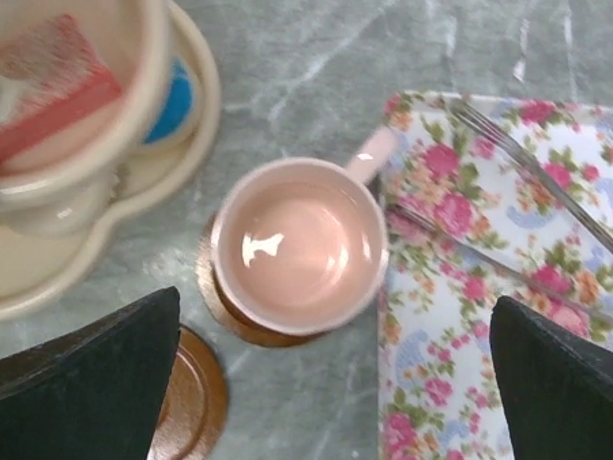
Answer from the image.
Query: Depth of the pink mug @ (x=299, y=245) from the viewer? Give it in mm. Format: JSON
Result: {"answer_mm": 362}
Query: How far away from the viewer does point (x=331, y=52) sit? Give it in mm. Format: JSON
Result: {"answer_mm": 385}
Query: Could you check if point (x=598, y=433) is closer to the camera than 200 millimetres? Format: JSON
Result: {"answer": true}
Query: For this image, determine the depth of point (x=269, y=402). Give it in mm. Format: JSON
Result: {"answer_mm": 353}
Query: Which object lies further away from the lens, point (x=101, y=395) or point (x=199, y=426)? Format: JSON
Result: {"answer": "point (x=199, y=426)"}
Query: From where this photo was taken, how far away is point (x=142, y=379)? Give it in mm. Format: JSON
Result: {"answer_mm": 127}
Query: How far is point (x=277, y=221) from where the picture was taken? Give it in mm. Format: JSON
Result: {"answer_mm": 361}
